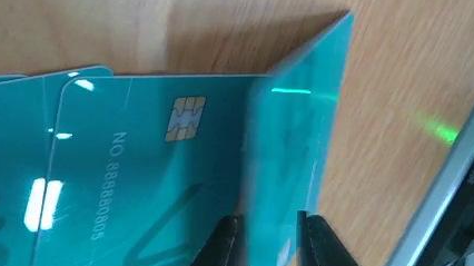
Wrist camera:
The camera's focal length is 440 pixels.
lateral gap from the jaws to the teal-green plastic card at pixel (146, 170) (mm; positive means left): 28
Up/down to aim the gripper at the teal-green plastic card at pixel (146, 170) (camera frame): up
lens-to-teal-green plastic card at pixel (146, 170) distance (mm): 96
